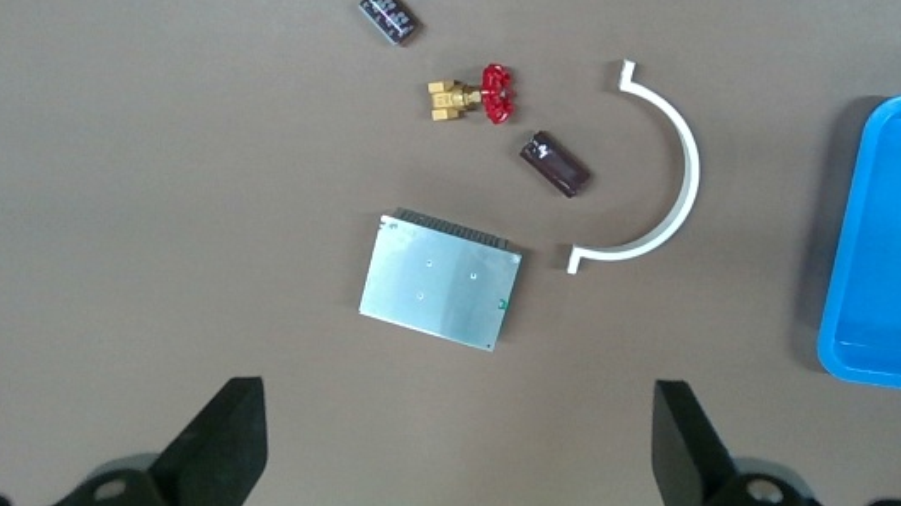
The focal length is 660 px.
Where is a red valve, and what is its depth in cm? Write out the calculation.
Pixel: (497, 90)
Endpoints: (497, 65), (497, 123)
Apparent size = 123 - 65 = 58 px
Actual size ≈ 4.9 cm
Depth = focal length * actual size / apparent size = 660 * 4.9 / 58 = 55.8 cm
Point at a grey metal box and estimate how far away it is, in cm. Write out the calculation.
Pixel: (439, 279)
Endpoints: (373, 258), (508, 298)
Apparent size = sqrt((508 - 373)^2 + (298 - 258)^2) = 141 px
Actual size ≈ 12.8 cm
Depth = focal length * actual size / apparent size = 660 * 12.8 / 141 = 59.9 cm
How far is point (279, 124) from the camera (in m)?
0.619
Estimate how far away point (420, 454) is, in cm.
67.2
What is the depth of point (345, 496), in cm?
68.6
